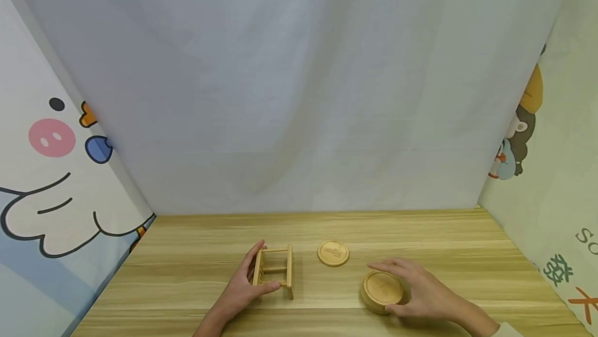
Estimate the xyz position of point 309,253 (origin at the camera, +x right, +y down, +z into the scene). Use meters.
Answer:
(0.029, 0.239, 0.628)

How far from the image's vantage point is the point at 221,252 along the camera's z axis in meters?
0.66

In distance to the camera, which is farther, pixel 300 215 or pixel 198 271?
pixel 300 215

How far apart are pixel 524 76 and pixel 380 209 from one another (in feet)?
1.61

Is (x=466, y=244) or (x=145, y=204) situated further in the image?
(x=145, y=204)

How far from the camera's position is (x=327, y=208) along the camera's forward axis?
0.75 m

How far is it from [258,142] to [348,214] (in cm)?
35.4

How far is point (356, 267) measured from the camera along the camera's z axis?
591 mm

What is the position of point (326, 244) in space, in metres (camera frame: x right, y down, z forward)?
(0.073, 0.220, 0.639)

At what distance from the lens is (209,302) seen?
1.811 feet

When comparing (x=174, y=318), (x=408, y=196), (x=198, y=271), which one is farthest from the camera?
(x=408, y=196)

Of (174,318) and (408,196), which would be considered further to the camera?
(408,196)

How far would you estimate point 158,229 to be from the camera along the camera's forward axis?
74.5 centimetres

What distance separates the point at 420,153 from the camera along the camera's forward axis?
0.65 m

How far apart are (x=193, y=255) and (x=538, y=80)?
0.93 metres

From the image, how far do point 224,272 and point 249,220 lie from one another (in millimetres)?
184

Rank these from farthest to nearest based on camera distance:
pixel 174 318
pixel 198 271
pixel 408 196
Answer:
pixel 408 196, pixel 198 271, pixel 174 318

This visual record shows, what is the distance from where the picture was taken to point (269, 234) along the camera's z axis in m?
0.70

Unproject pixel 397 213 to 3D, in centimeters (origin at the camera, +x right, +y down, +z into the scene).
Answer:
(29.4, 14.8, 72.5)

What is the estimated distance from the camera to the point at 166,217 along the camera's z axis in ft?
2.58

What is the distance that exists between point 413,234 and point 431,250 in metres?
0.06

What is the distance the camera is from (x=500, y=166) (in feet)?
2.09

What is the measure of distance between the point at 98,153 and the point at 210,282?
0.45 metres
